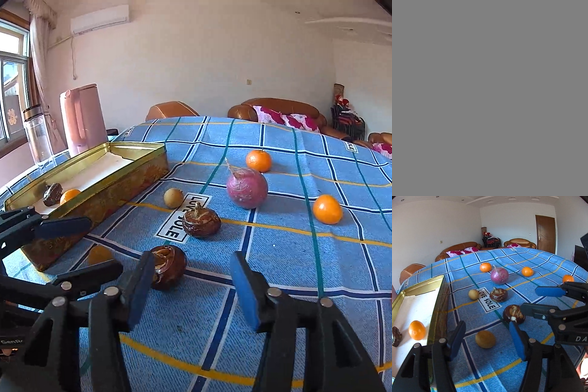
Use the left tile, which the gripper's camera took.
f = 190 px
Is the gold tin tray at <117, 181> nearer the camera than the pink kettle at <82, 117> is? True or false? True
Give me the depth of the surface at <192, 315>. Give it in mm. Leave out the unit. 118
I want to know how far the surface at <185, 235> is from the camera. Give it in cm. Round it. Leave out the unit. 20
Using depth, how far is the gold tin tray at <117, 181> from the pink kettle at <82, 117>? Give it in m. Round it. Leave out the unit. 0.34
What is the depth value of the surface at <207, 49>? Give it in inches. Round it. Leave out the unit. 81
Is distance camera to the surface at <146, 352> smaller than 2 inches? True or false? False
